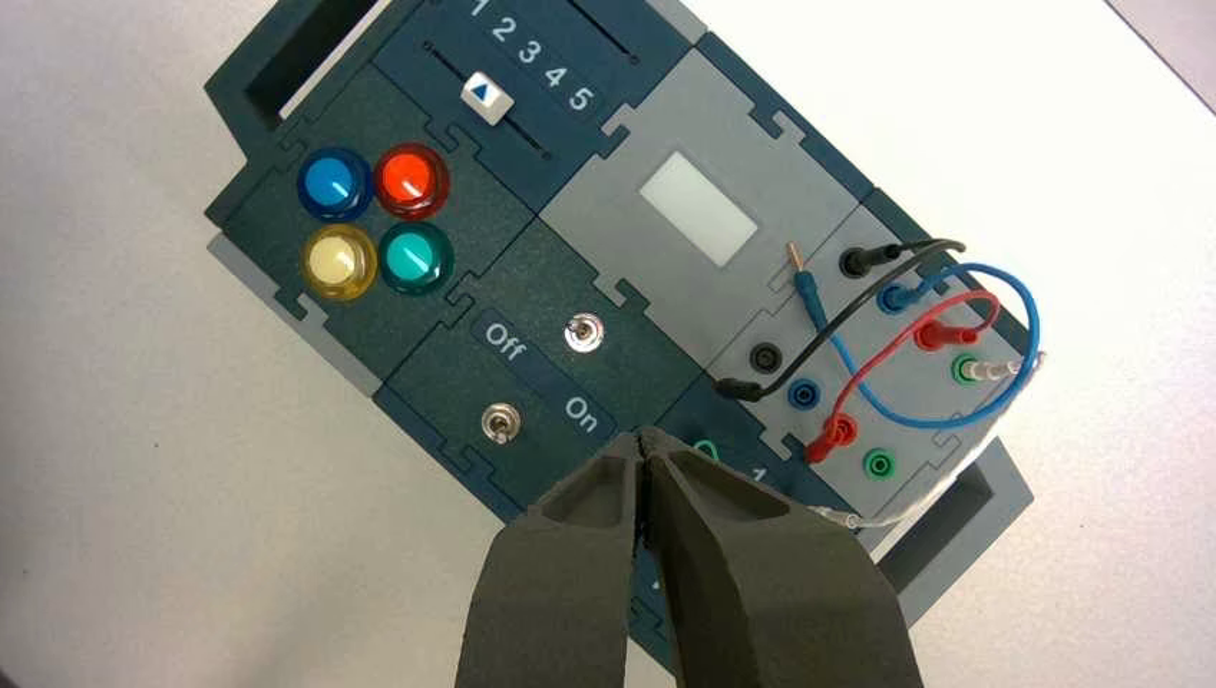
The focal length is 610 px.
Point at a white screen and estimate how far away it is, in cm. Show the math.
Pixel: (699, 208)
Endpoints: (655, 170), (740, 248)
Apparent size = √((740 - 655)² + (248 - 170)²) = 115 px
Real size ≈ 4.9 cm
Distance = focal length × real size / apparent size = 610 × 4.9 / 115 = 26.0 cm
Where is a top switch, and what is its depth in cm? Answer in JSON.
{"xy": [584, 334], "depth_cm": 26.3}
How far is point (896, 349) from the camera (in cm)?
26.0
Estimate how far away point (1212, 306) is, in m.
0.327
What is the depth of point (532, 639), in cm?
6.9
